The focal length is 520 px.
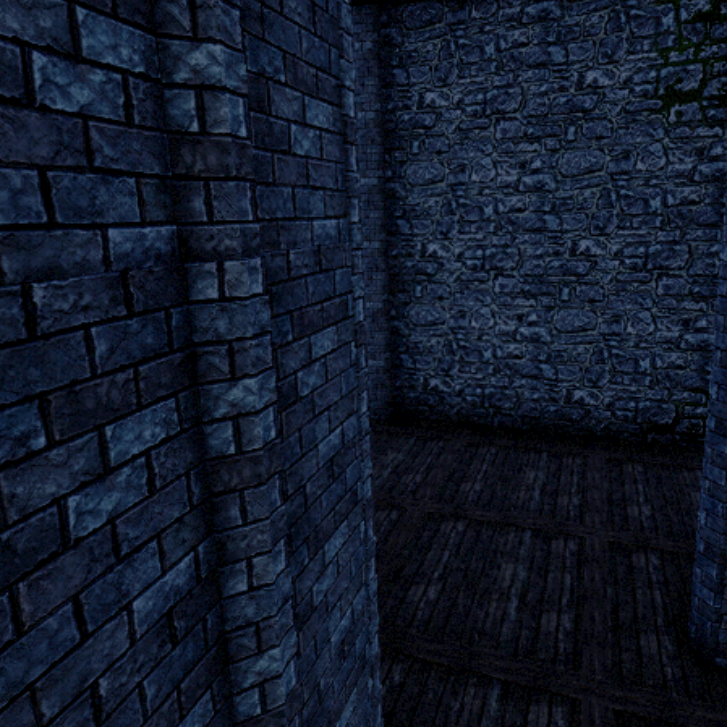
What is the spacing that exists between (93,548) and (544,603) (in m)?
6.60

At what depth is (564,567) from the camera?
774 cm

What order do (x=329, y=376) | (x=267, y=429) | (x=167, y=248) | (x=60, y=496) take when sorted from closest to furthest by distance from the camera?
(x=60, y=496) → (x=167, y=248) → (x=267, y=429) → (x=329, y=376)

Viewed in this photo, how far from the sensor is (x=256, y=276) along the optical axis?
2.52 meters

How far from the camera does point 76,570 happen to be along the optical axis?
80.7 inches

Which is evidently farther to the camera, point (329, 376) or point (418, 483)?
point (418, 483)

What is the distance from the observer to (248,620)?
289 centimetres

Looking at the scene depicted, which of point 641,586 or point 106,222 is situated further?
point 641,586

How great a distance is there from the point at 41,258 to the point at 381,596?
689 centimetres

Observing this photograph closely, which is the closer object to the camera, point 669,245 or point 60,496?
point 60,496

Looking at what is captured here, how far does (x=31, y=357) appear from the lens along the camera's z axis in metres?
1.80

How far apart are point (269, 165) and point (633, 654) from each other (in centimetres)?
678

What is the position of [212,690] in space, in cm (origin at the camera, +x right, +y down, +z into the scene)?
(-72, 160, 283)

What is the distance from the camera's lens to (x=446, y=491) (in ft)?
33.0

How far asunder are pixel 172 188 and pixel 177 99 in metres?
0.37

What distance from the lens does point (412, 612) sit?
721 cm

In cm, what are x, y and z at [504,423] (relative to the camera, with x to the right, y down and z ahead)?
(353, 145, 1268)

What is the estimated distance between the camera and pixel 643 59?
30.5ft

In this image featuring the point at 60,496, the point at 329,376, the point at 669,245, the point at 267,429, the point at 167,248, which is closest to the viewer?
the point at 60,496

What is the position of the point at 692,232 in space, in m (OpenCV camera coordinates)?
(6.79, -2.70, 9.79)

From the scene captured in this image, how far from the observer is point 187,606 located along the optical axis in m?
2.59

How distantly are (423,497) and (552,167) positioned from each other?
7404 mm

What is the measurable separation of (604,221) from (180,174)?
10387 millimetres
